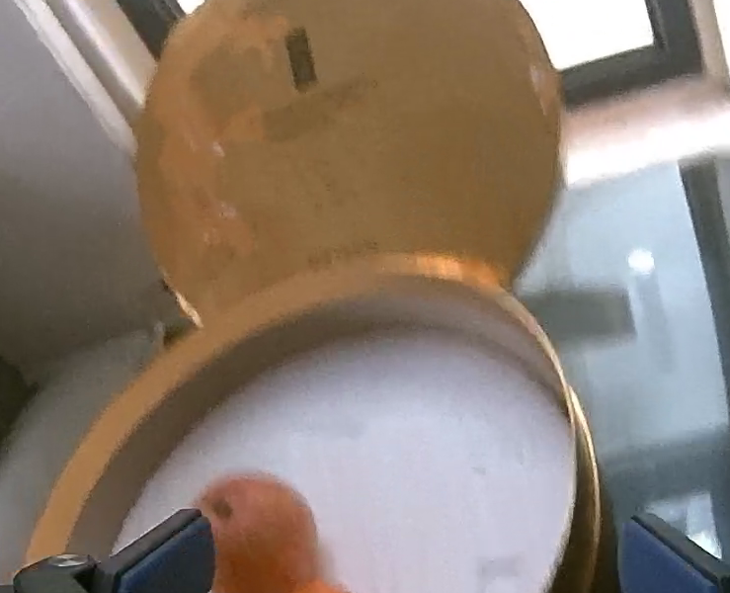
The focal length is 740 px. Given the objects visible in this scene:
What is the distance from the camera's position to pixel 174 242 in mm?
620

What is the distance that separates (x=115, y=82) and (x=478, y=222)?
1.183 feet

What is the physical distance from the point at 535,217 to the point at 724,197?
0.175 meters

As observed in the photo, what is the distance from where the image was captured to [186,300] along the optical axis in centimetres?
61.5

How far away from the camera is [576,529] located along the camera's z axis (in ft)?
0.969

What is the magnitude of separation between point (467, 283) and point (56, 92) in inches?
16.01

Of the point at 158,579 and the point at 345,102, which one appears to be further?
the point at 345,102

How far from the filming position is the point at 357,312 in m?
0.528

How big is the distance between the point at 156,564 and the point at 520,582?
0.953ft

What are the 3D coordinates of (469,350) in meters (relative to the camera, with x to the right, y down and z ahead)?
(0.070, 0.035, 0.488)

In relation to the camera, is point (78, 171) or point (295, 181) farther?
point (78, 171)

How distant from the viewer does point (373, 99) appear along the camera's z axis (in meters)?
0.539

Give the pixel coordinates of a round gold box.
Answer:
(586, 445)

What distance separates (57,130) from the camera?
2.043 feet

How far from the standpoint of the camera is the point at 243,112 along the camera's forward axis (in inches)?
23.06

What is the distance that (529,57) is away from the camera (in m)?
0.491

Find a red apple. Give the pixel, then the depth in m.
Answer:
(262, 537), 0.385 m

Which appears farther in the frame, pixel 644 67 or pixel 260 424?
pixel 644 67

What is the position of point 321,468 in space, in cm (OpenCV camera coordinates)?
(-2.9, 11.3, 47.7)
